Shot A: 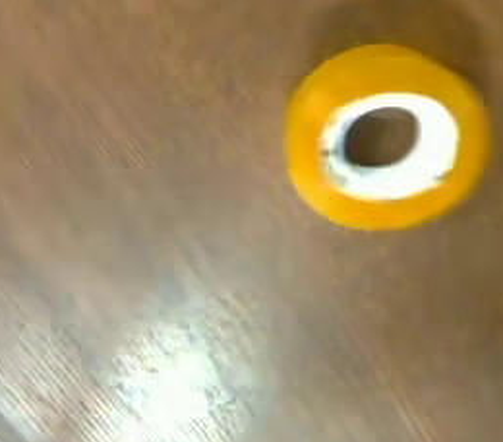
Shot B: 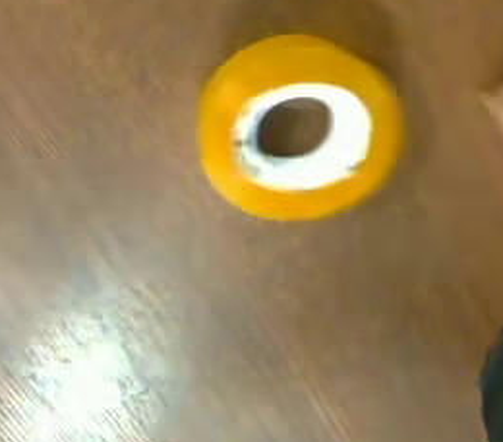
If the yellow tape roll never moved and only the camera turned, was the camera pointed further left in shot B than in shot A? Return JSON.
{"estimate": "no"}
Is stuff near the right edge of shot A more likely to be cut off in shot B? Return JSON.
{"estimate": "no"}
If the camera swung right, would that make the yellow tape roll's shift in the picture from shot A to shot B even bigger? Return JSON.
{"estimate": "yes"}
